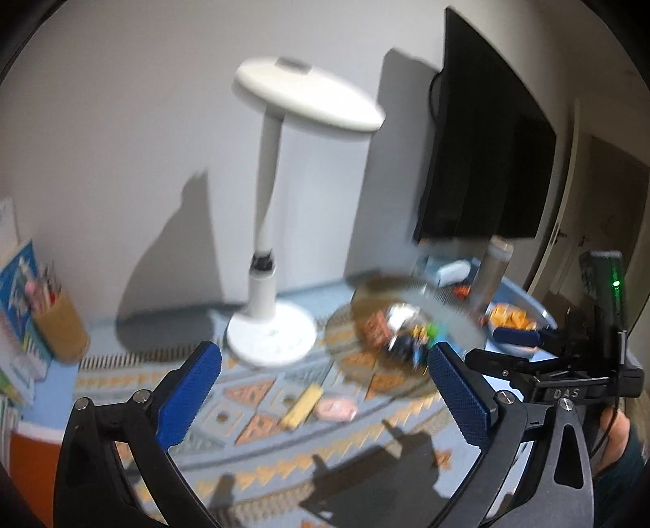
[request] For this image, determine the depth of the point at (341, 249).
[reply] 53.4cm
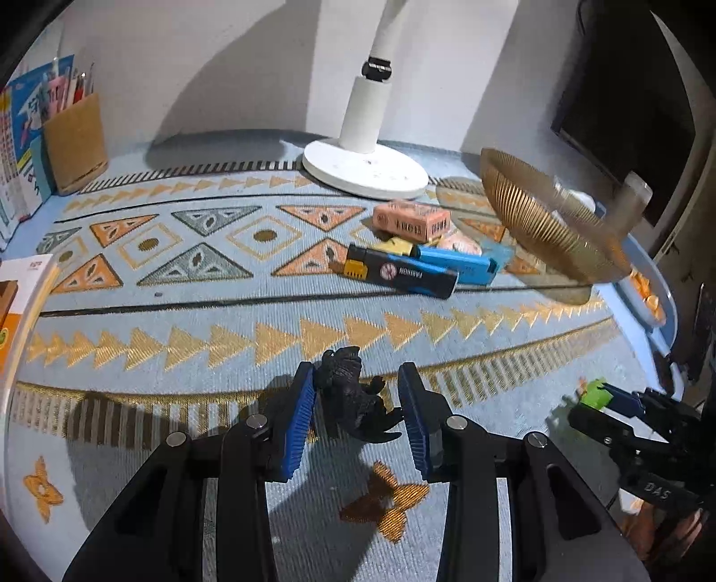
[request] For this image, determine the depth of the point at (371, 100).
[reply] 26.1cm
